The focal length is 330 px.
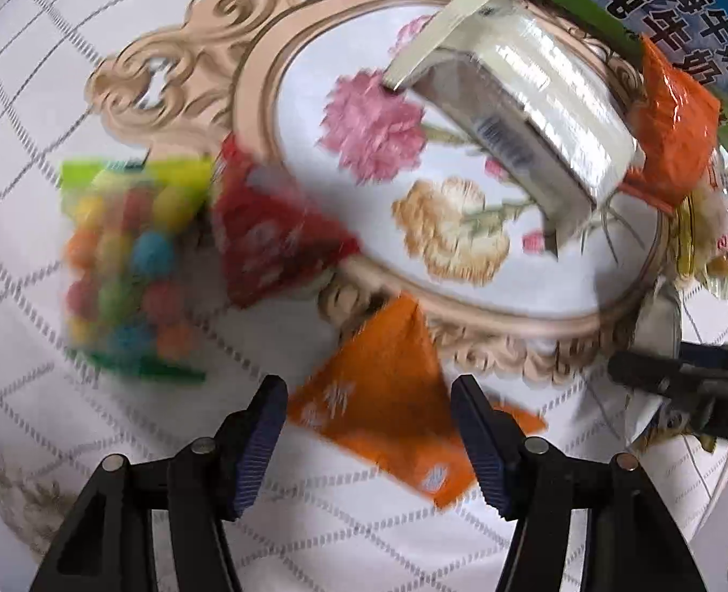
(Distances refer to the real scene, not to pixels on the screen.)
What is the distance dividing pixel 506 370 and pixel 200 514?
0.475ft

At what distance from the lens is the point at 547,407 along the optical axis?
0.153 m

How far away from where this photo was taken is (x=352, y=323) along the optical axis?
0.499 ft

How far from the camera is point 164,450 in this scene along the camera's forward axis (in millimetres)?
149

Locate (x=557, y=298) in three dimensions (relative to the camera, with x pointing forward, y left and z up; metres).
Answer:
(0.149, -0.100, -0.002)

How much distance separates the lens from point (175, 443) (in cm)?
15.0

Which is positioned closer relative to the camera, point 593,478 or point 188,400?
point 593,478

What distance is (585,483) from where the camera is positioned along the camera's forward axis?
60mm

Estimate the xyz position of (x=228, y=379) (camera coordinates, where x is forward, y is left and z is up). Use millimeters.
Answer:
(153, 68, -42)

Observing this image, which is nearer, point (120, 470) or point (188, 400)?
point (120, 470)

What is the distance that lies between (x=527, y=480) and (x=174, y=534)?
7.9 cm

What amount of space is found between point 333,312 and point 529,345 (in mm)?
99

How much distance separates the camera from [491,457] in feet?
0.253

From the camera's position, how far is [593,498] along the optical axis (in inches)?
2.22

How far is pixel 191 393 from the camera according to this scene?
0.151m

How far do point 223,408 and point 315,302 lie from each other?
0.075 metres

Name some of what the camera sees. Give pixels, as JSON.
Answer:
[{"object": "orange snack packet", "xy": [391, 412]}, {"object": "white snack package", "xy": [520, 105]}, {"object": "red packet", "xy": [273, 241]}]
